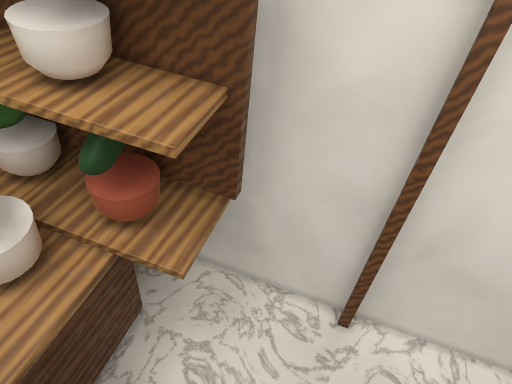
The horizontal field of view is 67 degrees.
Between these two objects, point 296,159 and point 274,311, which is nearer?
point 296,159

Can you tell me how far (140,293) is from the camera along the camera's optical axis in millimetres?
1855

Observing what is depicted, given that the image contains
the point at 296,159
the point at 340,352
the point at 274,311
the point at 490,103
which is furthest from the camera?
the point at 274,311

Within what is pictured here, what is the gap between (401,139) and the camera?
1.205m

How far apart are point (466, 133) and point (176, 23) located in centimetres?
87.5

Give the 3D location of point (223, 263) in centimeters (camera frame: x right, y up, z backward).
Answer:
(-16.7, -36.8, -198.1)

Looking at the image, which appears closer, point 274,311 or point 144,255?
point 144,255

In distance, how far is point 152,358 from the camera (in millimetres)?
1640

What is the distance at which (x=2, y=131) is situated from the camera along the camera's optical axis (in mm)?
1383

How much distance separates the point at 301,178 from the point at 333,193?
0.131 meters

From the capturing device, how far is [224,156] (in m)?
1.260

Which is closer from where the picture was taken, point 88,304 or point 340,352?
point 88,304

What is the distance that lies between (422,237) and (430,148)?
454 millimetres

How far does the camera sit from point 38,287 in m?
1.175

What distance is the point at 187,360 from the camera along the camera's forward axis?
164.8 centimetres

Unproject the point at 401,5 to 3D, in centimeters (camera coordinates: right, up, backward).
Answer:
(36.7, 47.1, -97.3)

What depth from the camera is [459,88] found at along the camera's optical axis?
970 millimetres

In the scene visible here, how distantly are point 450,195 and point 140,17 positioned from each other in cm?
109.5

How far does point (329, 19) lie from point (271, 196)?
717 millimetres

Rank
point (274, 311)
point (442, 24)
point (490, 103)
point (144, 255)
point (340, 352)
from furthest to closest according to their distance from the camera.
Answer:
point (274, 311)
point (340, 352)
point (144, 255)
point (490, 103)
point (442, 24)

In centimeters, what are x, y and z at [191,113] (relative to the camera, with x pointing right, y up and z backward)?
(-16.4, 19.9, -97.8)

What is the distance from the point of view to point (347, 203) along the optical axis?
1445 mm

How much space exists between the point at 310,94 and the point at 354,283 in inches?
36.31
